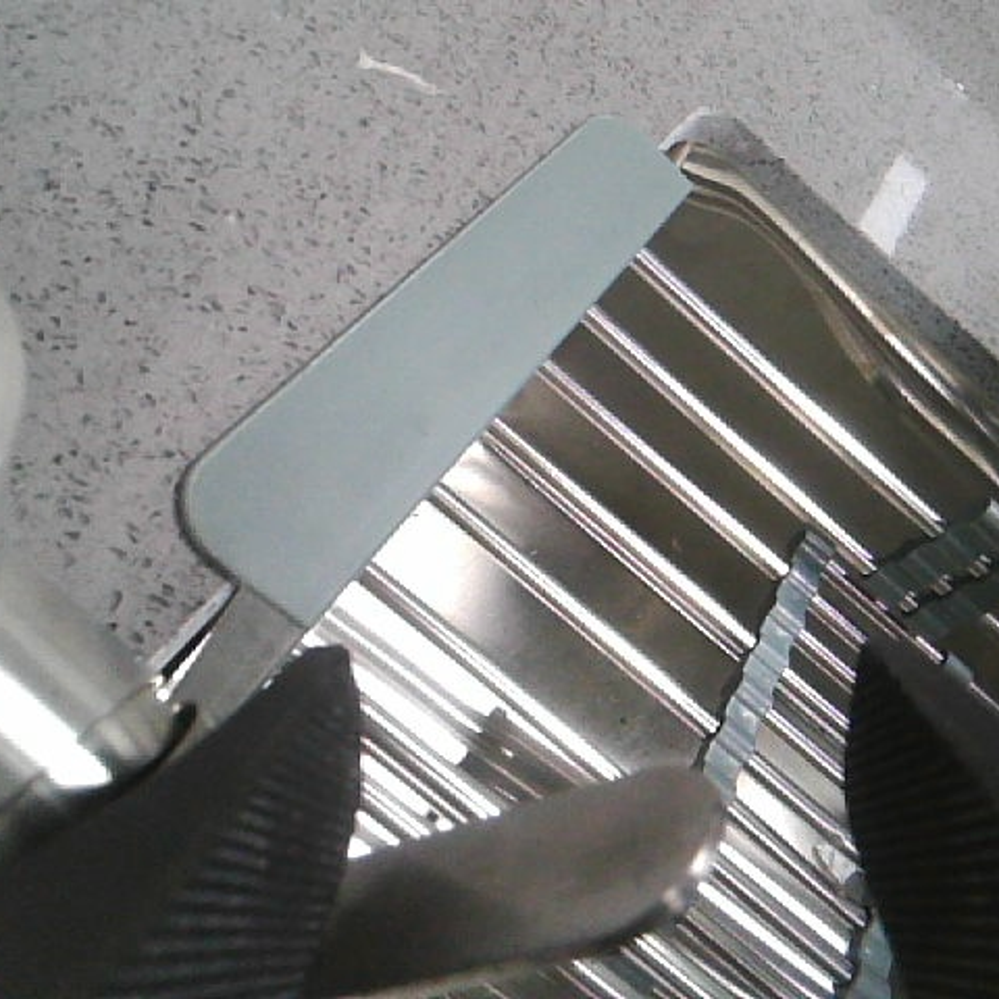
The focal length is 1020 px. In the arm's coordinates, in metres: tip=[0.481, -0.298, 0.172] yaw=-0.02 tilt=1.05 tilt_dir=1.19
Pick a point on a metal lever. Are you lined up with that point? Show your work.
Metal lever: at (535, 864)
Where the gripper would land if lowered straight down: (347, 846)
Offset right in the picture ≈ -0.015 m (measured parallel to the ground, though from here the point appears right of the landing spot)
Offset up in the picture ≈ -0.019 m
Picture right, in the arm's axes = (cos(yaw), sin(yaw)) = (cos(-0.02), sin(-0.02)) = (1.000, -0.020)
Picture up, in the arm's axes = (-sin(yaw), cos(yaw)) = (0.020, 1.000)
Move = offset right * picture right + offset up * picture up = -0.015 * (1.000, -0.020) + (-0.019) * (0.020, 1.000) = (-0.015, -0.019) m
Target = tip + move = (0.481, -0.298) + (-0.015, -0.019) = (0.466, -0.317) m
Distance to move = sqrt((-0.015)^2 + (-0.019)^2) = 0.024 m
Lined up (within 0.02 m)? 0.024 >= 0.02, so no
